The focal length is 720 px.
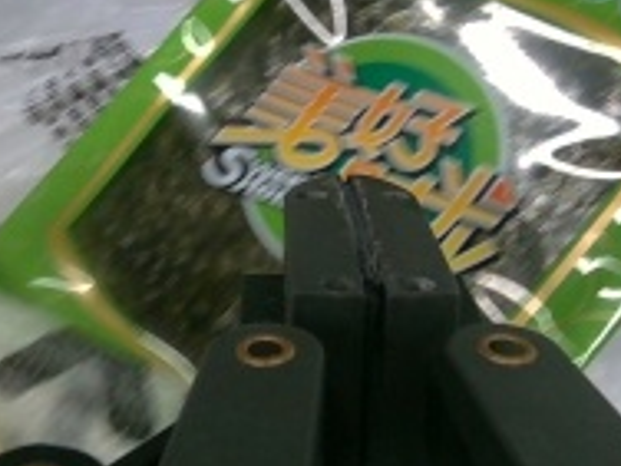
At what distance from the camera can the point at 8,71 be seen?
176mm

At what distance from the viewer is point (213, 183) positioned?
0.473ft

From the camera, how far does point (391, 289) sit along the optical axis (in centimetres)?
7.8

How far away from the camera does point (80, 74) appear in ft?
0.559

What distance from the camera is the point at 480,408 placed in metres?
0.064

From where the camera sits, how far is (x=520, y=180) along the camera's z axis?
0.126m

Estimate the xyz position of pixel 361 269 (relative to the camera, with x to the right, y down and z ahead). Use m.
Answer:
(0.006, 0.004, 0.083)

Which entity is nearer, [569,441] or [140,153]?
[569,441]

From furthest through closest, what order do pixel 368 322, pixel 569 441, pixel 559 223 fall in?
pixel 559 223
pixel 368 322
pixel 569 441

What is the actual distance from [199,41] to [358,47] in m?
0.034

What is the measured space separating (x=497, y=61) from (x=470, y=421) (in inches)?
3.36

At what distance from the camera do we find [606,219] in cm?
11.8

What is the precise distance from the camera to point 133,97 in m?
0.151

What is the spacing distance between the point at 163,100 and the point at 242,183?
2.6cm

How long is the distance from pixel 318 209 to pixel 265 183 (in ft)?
0.155

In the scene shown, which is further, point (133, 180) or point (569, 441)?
point (133, 180)

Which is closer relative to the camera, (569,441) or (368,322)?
(569,441)

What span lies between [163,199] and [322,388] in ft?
0.290

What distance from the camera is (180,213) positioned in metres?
0.144

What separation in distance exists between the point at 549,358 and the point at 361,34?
91mm

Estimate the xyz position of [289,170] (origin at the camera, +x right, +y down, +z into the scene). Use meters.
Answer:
(-0.004, -0.012, 0.141)

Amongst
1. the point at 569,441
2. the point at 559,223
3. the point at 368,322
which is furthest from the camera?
the point at 559,223

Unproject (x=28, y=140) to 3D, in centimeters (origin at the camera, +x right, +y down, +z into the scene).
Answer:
(-6.6, -2.2, 16.6)
